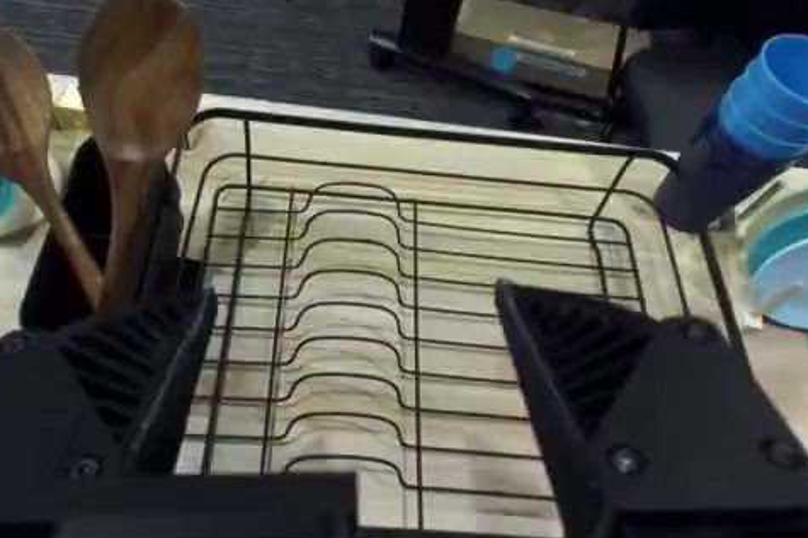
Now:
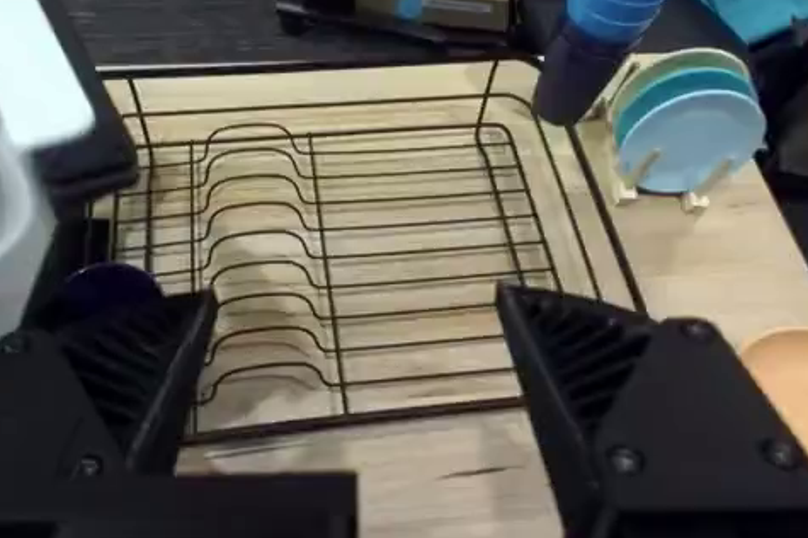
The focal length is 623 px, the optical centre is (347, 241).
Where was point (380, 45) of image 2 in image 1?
[466, 92]
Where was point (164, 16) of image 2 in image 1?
[257, 33]
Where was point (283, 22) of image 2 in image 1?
[372, 56]
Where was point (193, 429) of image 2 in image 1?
hidden
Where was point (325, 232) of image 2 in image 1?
[420, 311]
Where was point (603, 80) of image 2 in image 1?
[741, 194]
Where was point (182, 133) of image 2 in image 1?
[286, 180]
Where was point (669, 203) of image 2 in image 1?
[796, 340]
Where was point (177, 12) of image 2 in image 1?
[271, 31]
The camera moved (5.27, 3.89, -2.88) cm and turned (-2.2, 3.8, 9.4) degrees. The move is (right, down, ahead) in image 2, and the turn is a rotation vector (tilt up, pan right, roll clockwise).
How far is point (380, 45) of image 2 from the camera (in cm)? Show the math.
In image 1: (466, 92)
Lens distortion: small
Corrected for the turn = (466, 92) rotated by (2.2, -3.8, -9.4) degrees = (397, 54)
Parallax in x = 397 - 380 = 17 px
Pixels from centre = 397 - 347 = 50 px
Depth = (focal length * move right - pixels from centre * move ahead) / parallax = (623 * 5.27 - 50 * (-2.88)) / 17 = (3283.21 - (-144)) / 17 = 3427.21 / 17 = 201.6 cm
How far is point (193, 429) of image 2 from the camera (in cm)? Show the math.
In image 1: hidden, so can't triangulate
Estimated depth ~ 46.0 cm
